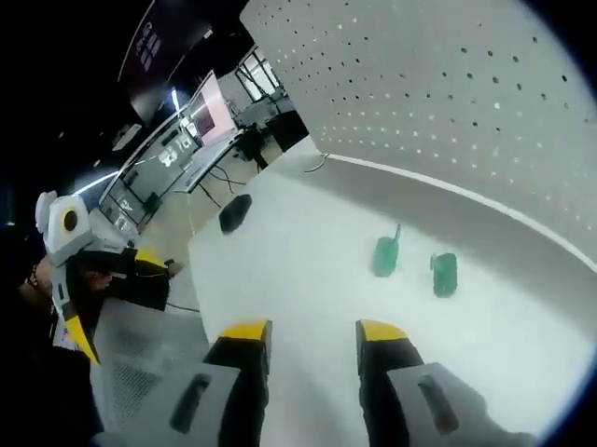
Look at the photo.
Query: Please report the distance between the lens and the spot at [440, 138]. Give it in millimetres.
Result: Maybe 170 millimetres.
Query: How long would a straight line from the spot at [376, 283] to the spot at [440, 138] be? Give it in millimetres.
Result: ~177 millimetres
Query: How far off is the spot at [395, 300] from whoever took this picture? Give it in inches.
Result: Roughly 6.6 inches from the viewpoint.
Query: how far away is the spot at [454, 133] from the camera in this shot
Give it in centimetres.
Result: Around 15.1 centimetres.
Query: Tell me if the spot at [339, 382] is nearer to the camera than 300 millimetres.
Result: yes
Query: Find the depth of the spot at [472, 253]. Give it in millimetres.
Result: The spot at [472, 253] sits about 152 millimetres away.
